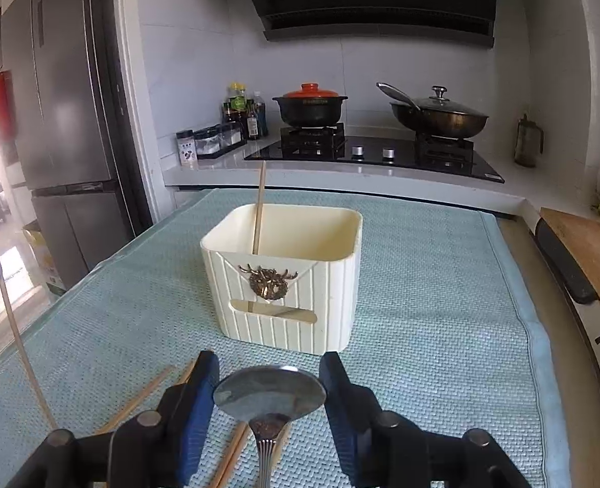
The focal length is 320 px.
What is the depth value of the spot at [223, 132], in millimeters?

It's 1055 millimeters away.

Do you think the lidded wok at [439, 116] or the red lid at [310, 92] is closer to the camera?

The lidded wok is closer.

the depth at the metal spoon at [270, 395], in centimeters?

The metal spoon at [270, 395] sits about 9.7 centimeters away.

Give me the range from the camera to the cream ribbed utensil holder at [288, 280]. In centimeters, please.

Looks like 29.5 centimeters.

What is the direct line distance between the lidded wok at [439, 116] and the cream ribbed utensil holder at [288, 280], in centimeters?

73.6 centimeters or so.

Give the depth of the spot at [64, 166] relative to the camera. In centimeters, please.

About 99.0 centimeters.

